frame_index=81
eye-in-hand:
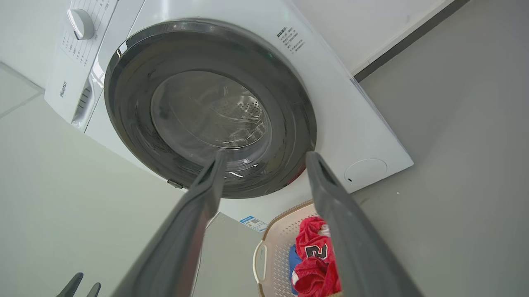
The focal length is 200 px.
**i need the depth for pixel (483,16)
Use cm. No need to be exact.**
Roughly 67 cm.

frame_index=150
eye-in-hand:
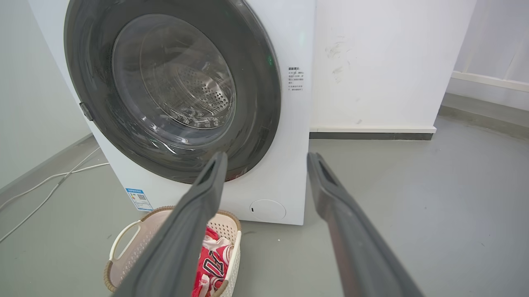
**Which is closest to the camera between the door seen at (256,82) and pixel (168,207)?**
The door seen at (256,82).

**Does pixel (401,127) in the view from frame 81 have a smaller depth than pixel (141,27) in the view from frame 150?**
No.

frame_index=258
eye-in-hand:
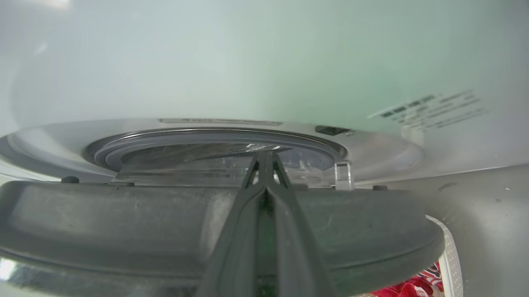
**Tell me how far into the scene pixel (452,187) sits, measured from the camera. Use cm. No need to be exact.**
Roughly 44 cm.

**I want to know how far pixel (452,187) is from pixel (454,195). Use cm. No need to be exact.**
Roughly 2 cm.

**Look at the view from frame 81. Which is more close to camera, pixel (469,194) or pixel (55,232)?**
Pixel (469,194).

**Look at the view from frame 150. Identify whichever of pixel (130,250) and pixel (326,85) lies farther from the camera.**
Pixel (326,85).

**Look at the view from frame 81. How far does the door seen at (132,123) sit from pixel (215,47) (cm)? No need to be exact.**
Roughly 30 cm.

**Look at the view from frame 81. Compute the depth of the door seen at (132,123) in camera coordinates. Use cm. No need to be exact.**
Roughly 49 cm.

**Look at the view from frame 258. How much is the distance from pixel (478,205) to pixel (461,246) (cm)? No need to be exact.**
Roughly 10 cm.

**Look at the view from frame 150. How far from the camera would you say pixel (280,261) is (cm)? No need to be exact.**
Roughly 59 cm.

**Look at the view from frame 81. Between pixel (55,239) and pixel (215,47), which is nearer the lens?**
Pixel (215,47).

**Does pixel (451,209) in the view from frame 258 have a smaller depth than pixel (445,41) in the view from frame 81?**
Yes.

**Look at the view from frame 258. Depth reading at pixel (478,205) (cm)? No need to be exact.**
Roughly 41 cm.

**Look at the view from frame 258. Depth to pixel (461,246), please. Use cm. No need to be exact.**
Roughly 42 cm.

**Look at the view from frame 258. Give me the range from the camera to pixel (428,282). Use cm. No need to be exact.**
Roughly 38 cm.

